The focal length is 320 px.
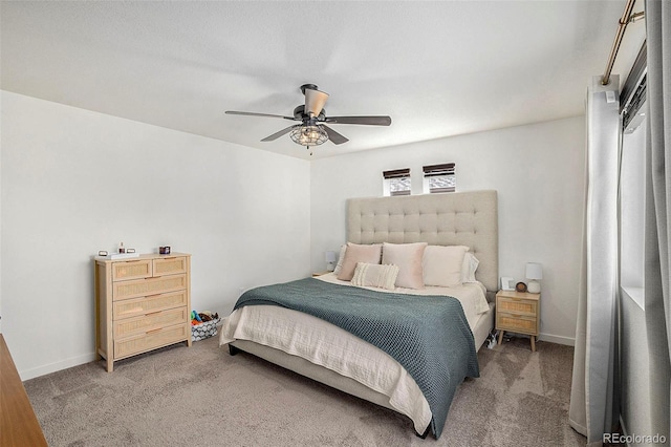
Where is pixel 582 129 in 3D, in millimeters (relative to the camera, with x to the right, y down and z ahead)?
(2628, -999, 3393)

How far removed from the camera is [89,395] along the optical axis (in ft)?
8.50

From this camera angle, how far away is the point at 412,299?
2.89m

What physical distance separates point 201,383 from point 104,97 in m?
2.70

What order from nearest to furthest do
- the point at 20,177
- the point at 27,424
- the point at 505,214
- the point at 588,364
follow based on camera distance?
the point at 27,424, the point at 588,364, the point at 20,177, the point at 505,214

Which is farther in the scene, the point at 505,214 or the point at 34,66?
the point at 505,214

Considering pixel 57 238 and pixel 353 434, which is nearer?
pixel 353 434

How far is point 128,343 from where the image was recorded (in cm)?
312

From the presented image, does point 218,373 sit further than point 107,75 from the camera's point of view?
Yes

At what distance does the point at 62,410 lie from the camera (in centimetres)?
237

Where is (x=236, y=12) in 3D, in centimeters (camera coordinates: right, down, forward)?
(-55, -117, 176)

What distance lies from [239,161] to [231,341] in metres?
2.53

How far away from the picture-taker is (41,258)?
116 inches

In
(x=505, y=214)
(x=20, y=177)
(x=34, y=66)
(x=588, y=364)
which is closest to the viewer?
(x=588, y=364)

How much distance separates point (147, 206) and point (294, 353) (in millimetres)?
2448

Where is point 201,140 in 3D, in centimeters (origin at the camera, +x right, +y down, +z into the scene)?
(-175, -109, 416)

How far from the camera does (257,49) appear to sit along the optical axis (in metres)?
2.12

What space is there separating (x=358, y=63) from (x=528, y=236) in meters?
2.83

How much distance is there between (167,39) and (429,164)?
11.2 feet

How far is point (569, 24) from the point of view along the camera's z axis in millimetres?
1850

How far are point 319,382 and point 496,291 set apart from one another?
2373 mm

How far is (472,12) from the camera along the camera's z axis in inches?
68.7

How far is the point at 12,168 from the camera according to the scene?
9.17ft
